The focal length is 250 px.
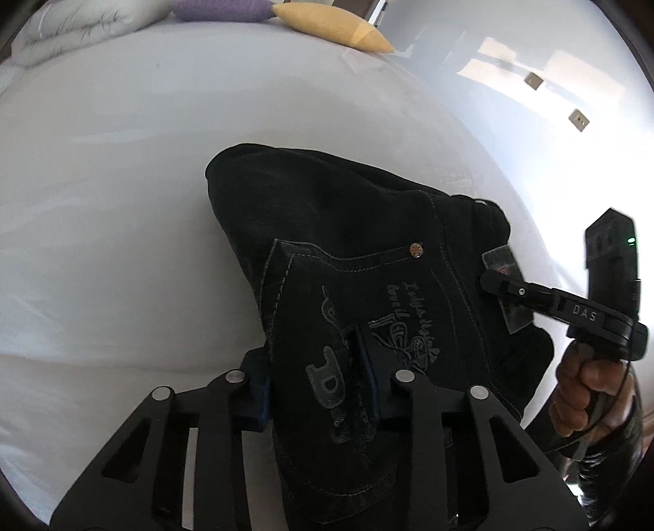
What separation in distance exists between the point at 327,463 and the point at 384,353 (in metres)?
0.05

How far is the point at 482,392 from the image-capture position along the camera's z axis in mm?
67

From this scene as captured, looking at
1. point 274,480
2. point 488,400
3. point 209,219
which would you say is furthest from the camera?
point 209,219

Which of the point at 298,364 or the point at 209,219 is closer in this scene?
the point at 298,364

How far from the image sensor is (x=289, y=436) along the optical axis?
83 millimetres

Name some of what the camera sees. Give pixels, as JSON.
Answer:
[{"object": "white bed sheet", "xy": [122, 204]}]

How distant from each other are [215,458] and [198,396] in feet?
0.11

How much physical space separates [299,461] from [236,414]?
37 mm

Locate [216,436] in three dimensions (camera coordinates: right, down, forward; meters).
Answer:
(-0.028, 0.045, 0.052)

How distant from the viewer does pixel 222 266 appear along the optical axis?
22.0cm

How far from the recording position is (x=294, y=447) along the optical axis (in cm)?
8.1

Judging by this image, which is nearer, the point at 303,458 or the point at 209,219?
the point at 303,458

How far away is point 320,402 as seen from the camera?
8.6cm

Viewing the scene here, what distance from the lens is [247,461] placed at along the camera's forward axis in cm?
14.4

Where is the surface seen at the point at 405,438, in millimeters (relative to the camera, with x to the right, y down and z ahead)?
(24, 48, 57)

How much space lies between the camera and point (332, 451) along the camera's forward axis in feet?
0.26

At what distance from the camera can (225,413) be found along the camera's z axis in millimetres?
61

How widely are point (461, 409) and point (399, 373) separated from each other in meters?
0.03
